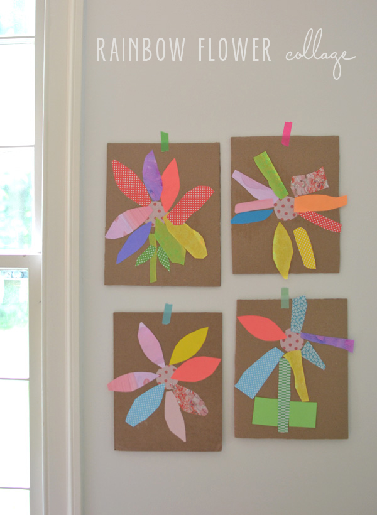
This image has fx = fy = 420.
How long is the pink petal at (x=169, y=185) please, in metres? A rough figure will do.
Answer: 0.11 metres.
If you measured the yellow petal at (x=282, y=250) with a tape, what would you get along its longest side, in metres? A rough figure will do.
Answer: 0.11 metres.
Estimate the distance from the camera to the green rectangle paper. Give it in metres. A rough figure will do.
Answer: 0.81 metres.
